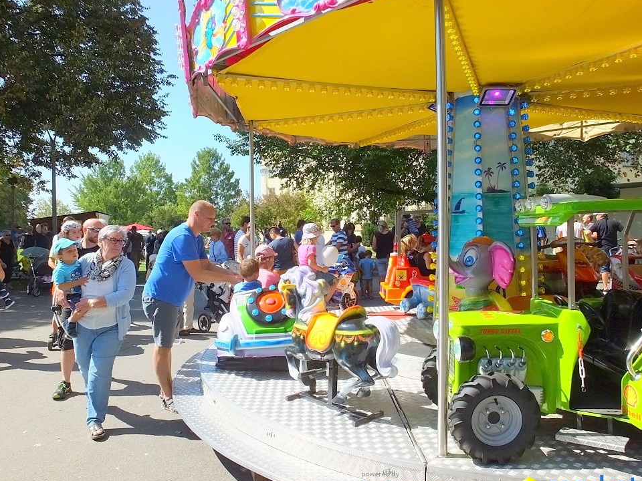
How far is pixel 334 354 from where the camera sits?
3.65m

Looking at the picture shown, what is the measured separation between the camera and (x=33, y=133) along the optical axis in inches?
600

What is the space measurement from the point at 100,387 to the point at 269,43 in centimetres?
325

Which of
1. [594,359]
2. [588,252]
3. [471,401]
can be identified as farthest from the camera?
[588,252]

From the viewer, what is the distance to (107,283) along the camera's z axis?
419 cm

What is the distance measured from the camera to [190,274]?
14.0ft

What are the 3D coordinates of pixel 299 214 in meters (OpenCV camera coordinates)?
(-1.58, -1.92, 37.49)

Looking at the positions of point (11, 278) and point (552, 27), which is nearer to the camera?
point (552, 27)

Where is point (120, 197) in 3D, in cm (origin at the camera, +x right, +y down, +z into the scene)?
(-2160, -466, 5391)

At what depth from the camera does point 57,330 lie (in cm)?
675

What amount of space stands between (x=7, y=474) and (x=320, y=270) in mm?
2869

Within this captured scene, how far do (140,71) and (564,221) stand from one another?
1543cm

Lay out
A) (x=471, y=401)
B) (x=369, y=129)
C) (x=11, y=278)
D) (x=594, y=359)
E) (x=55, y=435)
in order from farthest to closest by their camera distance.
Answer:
(x=11, y=278) > (x=369, y=129) > (x=55, y=435) > (x=594, y=359) > (x=471, y=401)

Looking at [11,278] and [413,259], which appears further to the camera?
[11,278]

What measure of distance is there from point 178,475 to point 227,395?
0.71 m

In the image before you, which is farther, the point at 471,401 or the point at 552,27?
the point at 552,27

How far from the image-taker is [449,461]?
291cm

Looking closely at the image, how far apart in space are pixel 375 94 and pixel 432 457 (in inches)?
174

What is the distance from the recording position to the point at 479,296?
4.95m

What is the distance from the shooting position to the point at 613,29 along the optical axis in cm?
436

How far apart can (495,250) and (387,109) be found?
9.82 feet

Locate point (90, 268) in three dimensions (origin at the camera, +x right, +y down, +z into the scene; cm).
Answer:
(-195, 23, 424)

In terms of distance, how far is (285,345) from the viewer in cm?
487
